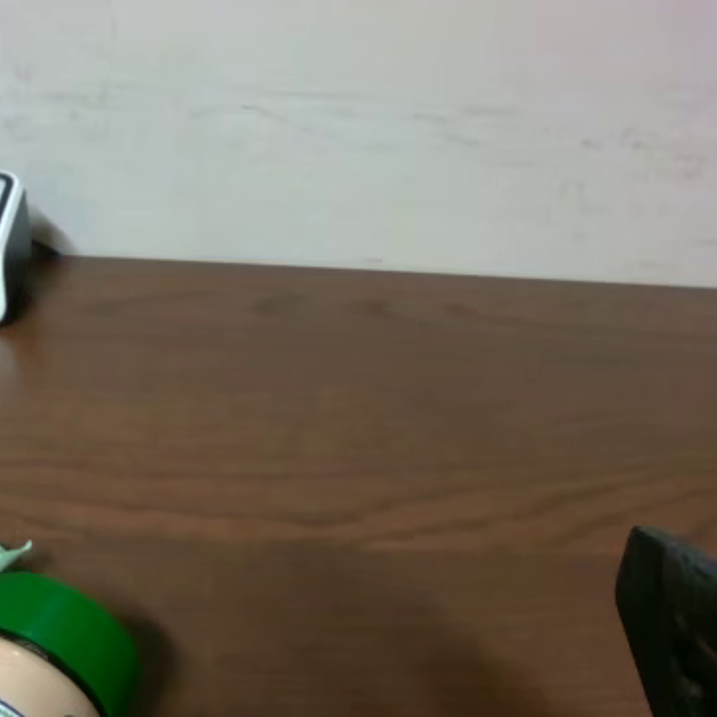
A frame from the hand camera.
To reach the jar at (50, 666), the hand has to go left.
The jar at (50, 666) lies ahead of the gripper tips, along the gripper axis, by 65 millimetres.
